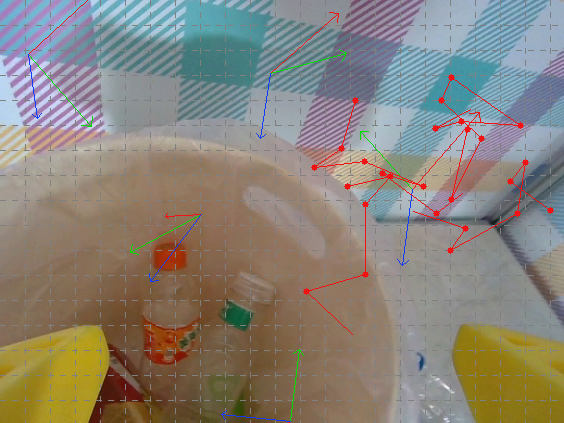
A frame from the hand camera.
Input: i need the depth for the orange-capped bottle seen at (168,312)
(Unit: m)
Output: Approx. 0.337 metres
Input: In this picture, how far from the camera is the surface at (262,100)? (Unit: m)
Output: Approx. 0.454 metres
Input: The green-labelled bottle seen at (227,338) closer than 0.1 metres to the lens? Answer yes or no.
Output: No
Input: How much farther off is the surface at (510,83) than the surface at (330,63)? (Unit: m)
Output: Approx. 0.093 metres
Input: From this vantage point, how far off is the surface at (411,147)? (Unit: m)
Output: Approx. 0.589 metres
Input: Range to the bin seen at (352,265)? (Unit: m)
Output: Approx. 0.247 metres
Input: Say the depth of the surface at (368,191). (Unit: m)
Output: Approx. 0.659 metres
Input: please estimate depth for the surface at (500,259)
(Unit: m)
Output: Approx. 0.749 metres
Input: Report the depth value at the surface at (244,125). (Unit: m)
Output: Approx. 0.286 metres
